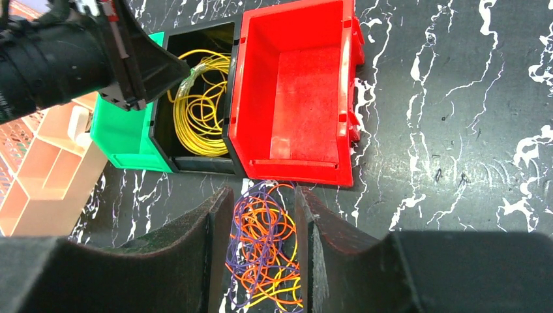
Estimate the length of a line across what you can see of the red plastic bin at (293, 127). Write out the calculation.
Real size ≈ 12.2 cm
Opposite edges: (234, 83), (353, 93)
Size in pixels = √((353 - 234)² + (93 - 83)²) = 119 px
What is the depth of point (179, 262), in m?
0.07
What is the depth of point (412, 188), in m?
0.28
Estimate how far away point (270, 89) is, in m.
0.35
